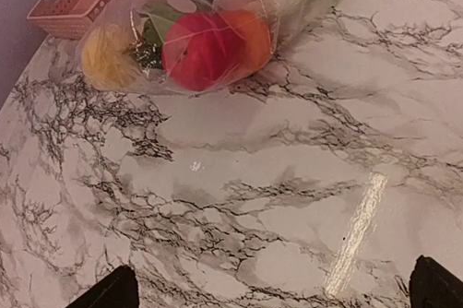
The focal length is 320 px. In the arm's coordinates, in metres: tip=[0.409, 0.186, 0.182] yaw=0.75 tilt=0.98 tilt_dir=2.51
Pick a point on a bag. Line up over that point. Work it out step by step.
Bag: at (206, 17)
Spot straight below the gripper: (327, 283)
Error right in the picture ≈ -0.076 m
Error up in the picture ≈ 0.216 m
Picture right, in the arm's axes = (cos(yaw), sin(yaw)) = (cos(0.75), sin(0.75)) = (0.732, 0.682)
Picture up, in the arm's axes = (-sin(yaw), cos(yaw)) = (-0.682, 0.732)
Move = error right · picture right + error up · picture up = -0.076 · (0.732, 0.682) + 0.216 · (-0.682, 0.732) = (-0.203, 0.106) m
Goal = tip + move = (0.409, 0.186) + (-0.203, 0.106) = (0.206, 0.292) m
Distance to move = √((-0.203)² + 0.106²) = 0.229 m
Lined up already (within 0.02 m)? 0.229 ≥ 0.02, so no
